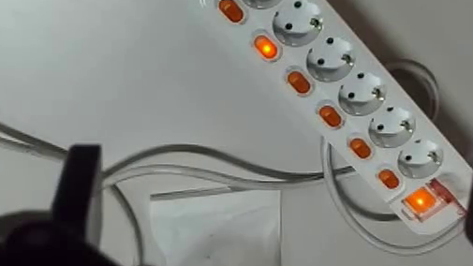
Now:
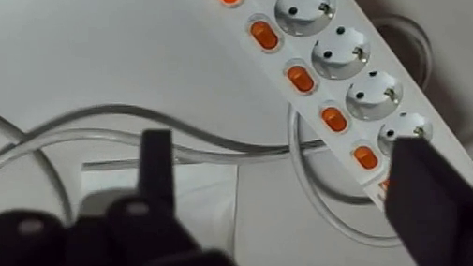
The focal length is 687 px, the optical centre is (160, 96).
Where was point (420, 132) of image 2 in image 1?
[433, 156]
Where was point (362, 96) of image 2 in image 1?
[382, 128]
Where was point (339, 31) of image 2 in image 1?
[359, 76]
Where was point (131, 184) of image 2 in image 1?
[192, 211]
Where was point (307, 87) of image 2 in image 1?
[336, 123]
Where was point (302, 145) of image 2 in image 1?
[334, 171]
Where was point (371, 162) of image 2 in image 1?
[393, 183]
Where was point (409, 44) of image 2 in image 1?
[419, 83]
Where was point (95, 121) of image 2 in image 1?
[161, 158]
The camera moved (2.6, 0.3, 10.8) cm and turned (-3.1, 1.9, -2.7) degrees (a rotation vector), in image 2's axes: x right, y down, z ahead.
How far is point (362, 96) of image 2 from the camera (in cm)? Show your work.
Same point in image 1: (382, 128)
Lens distortion: small
Corrected for the turn = (382, 128) rotated by (3.1, -1.9, 2.7) degrees = (356, 100)
Parallax in x = 356 - 362 = -6 px, too small to triangulate
Depth by eye ≈ 48.9 cm
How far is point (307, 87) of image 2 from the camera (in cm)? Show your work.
Same point in image 1: (336, 123)
Lens distortion: small
Corrected for the turn = (336, 123) rotated by (3.1, -1.9, 2.7) degrees = (311, 93)
Parallax in y = 93 - 87 = 6 px, too small to triangulate
Depth by eye ≈ 46.5 cm
